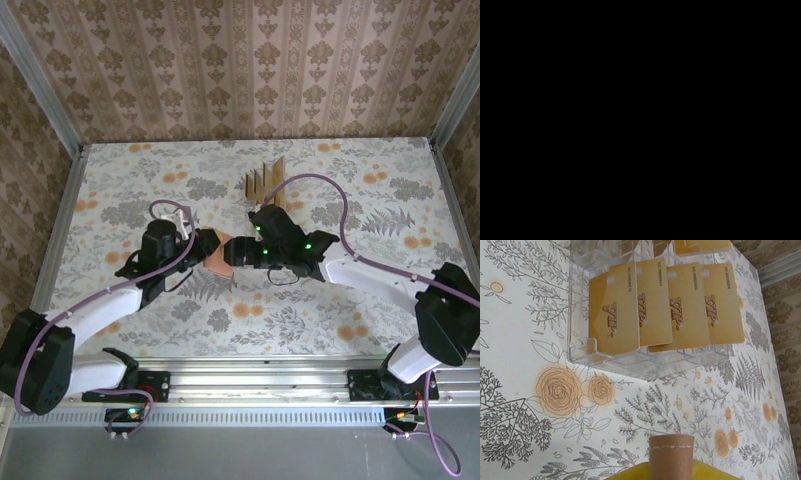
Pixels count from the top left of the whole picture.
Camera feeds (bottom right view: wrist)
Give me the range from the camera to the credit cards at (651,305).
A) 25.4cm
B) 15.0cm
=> A
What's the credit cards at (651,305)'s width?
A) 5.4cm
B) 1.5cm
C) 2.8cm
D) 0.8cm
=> C
